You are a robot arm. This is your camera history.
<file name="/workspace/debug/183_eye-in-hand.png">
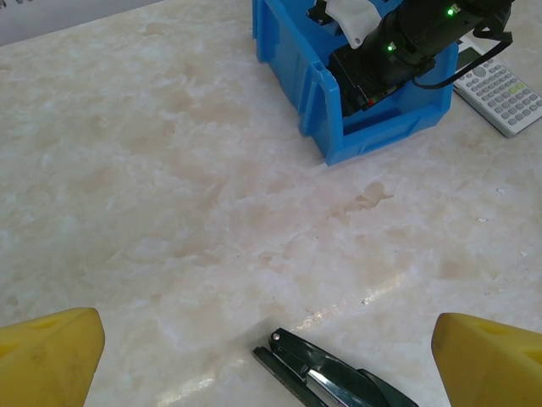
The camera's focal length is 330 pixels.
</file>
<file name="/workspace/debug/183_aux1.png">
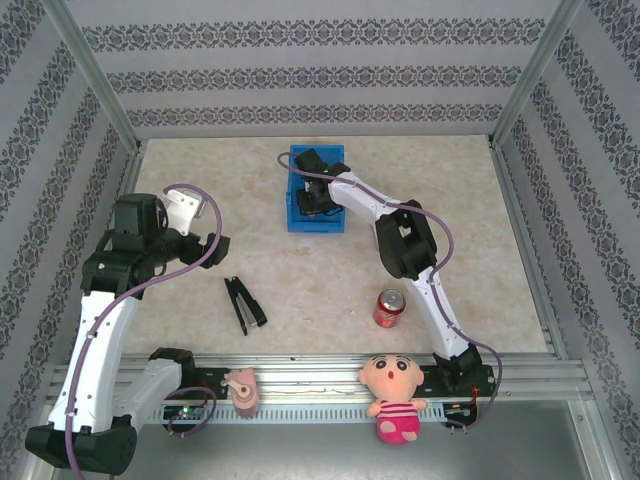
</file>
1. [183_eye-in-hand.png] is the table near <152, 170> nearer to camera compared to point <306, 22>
yes
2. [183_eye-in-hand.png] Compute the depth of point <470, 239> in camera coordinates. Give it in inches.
14.8
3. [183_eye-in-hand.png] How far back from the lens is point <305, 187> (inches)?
15.7
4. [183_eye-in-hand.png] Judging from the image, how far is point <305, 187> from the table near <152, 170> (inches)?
7.3
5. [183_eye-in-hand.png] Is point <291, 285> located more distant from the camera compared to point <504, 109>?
no
